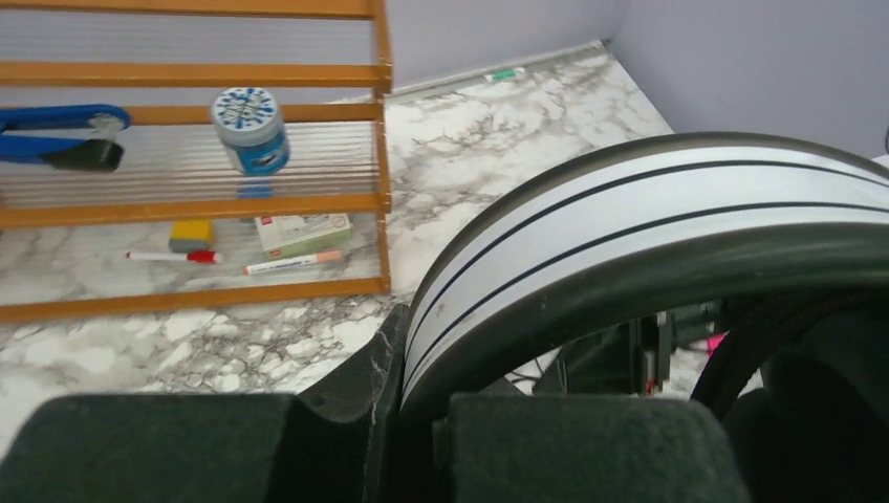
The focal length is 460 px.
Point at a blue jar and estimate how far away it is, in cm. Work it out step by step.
Pixel: (245, 110)
Edge pixels: (222, 144), (282, 117)
Size in pixels = √((282 − 222)² + (144 − 117)²) = 66 px
Physical size ≈ 6.3 cm
Distance from the camera = focal length × physical size ÷ size in pixels = 460 × 6.3 ÷ 66 = 43.9 cm
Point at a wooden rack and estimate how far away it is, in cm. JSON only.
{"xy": [158, 189], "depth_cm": 46.5}
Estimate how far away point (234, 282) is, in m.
0.58
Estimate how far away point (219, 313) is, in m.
0.56
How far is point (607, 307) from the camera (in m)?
0.06
